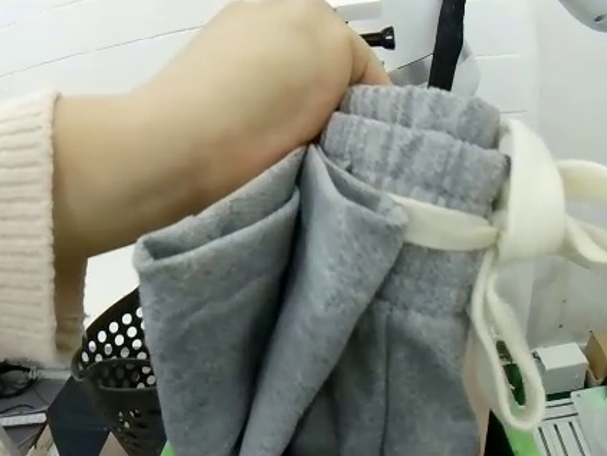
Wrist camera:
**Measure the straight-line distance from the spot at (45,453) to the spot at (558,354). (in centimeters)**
roughly 186.7 centimeters

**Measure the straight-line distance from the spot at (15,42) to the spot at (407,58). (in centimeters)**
roughly 172.9 centimeters

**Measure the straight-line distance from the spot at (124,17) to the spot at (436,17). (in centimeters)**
roughly 146.1 centimeters

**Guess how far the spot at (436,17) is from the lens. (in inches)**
I'd estimate 15.9 inches.

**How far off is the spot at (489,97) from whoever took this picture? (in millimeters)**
Close to 1582 millimeters.

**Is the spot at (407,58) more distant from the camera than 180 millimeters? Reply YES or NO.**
YES

